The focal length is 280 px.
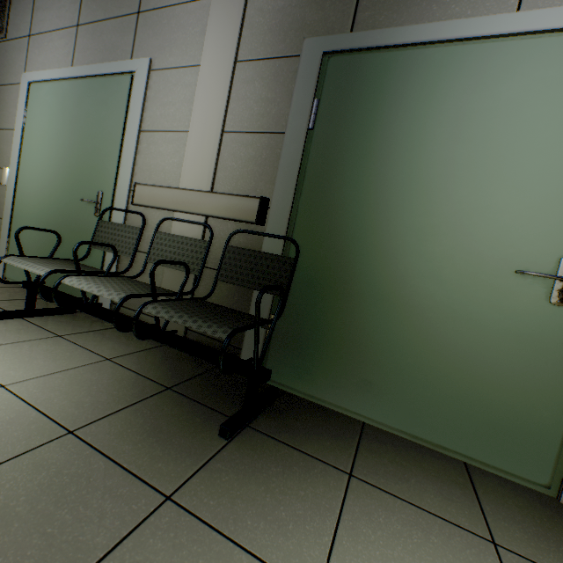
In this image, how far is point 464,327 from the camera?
1421 millimetres

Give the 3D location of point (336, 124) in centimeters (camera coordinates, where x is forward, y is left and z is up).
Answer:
(168, -33, 94)

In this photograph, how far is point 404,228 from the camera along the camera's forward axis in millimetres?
1533

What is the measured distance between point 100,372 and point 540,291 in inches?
89.2

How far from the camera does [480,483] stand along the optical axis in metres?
1.28

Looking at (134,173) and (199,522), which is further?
(134,173)

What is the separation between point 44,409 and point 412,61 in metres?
2.45

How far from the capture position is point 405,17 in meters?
1.56

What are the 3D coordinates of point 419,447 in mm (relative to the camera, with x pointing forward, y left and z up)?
(1470, -719, -866)

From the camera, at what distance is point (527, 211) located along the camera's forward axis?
133cm

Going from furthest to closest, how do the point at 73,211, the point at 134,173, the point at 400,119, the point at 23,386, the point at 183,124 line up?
the point at 73,211
the point at 134,173
the point at 183,124
the point at 400,119
the point at 23,386

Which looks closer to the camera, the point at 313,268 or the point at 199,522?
the point at 199,522

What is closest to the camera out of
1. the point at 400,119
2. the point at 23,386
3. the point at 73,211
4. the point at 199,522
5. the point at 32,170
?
the point at 199,522

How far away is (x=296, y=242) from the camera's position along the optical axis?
1748 mm

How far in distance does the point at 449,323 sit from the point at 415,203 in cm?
65

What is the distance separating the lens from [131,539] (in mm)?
750

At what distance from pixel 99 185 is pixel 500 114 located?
9.49 ft

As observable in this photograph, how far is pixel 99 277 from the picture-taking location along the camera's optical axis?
1812 mm

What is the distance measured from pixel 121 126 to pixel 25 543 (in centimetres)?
268

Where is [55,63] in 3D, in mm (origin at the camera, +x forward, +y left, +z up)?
(2799, 2243, 2165)

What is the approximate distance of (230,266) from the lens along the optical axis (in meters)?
1.89

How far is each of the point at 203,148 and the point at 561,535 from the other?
271 cm

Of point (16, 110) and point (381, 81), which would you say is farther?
point (16, 110)
